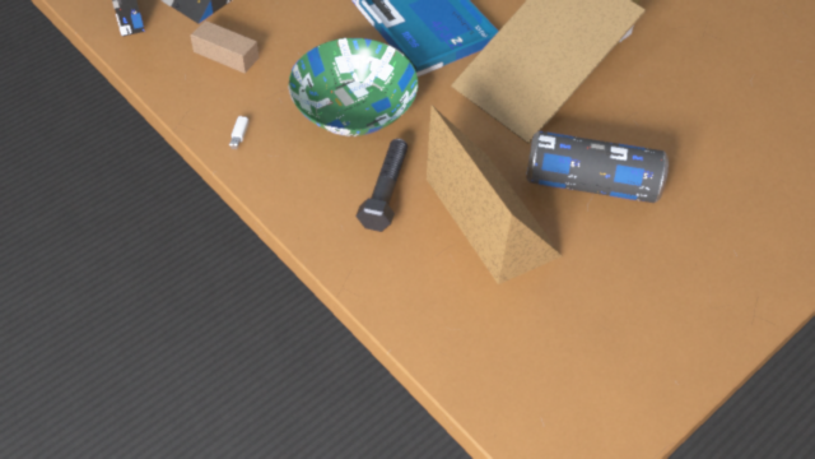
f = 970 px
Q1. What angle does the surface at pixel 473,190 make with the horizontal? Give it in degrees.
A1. 90

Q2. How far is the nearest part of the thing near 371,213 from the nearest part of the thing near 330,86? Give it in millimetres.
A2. 15

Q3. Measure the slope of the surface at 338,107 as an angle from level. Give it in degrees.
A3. 0

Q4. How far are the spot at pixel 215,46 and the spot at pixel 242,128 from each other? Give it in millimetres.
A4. 114

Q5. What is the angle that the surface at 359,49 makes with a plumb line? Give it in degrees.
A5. 31

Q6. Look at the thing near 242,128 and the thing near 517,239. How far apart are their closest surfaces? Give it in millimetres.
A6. 197

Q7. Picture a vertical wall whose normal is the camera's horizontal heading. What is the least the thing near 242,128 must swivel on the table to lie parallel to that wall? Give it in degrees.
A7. 81

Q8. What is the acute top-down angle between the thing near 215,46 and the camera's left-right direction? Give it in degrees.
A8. 28

